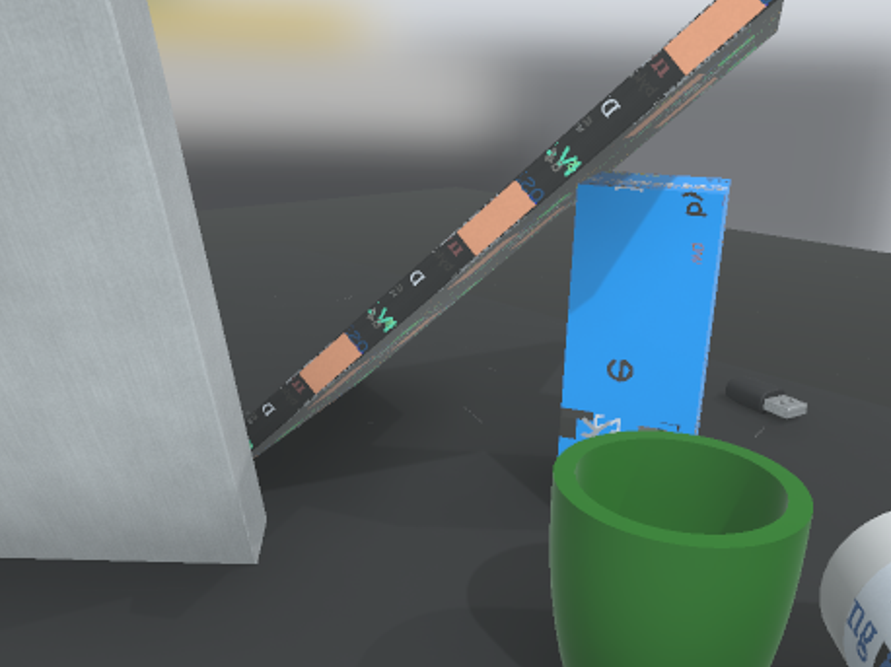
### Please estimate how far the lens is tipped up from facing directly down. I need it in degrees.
73

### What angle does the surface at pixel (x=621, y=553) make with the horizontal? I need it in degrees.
90

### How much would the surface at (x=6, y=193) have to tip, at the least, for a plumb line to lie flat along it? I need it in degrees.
26

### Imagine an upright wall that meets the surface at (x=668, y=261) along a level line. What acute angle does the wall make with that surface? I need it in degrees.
0

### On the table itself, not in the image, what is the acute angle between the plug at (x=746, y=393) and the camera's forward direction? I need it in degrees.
30

